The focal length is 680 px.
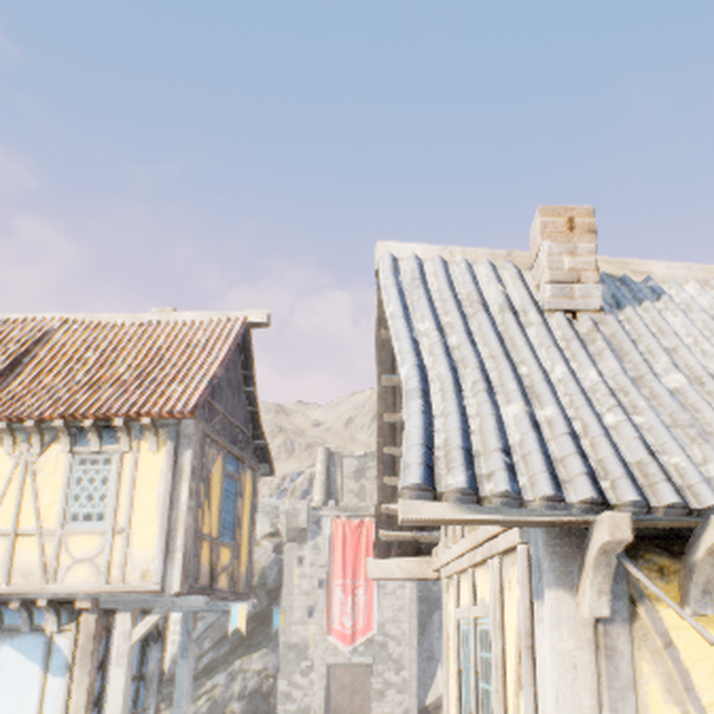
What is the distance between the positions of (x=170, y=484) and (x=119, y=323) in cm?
506

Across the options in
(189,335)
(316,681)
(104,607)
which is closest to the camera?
(104,607)

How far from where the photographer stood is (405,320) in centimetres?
558

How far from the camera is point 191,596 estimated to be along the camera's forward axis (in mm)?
11673

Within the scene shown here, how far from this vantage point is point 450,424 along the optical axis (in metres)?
4.13

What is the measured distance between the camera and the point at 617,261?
22.9 ft

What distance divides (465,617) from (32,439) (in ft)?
30.8

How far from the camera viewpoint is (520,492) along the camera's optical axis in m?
3.59

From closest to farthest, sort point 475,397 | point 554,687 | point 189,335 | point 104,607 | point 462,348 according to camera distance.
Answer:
point 554,687 → point 475,397 → point 462,348 → point 104,607 → point 189,335

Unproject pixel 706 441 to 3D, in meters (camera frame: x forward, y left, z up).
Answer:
(4.05, -2.24, -0.55)

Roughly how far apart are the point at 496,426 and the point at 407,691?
144 feet

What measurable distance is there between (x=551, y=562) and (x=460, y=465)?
35.0 inches

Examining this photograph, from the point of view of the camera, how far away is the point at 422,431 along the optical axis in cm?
402

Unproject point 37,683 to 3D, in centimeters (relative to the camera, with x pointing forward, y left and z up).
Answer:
(1169, 534, -559)

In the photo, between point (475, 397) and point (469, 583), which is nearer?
point (475, 397)

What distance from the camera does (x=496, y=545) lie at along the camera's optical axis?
4.82 m

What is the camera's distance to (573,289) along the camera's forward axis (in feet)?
19.7

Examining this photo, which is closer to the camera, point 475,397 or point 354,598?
point 475,397

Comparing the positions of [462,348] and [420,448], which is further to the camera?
[462,348]

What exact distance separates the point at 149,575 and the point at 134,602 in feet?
2.34

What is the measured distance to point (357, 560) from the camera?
149ft

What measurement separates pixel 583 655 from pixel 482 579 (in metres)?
1.90

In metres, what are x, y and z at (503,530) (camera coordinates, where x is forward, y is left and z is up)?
(4.50, -1.02, -1.22)
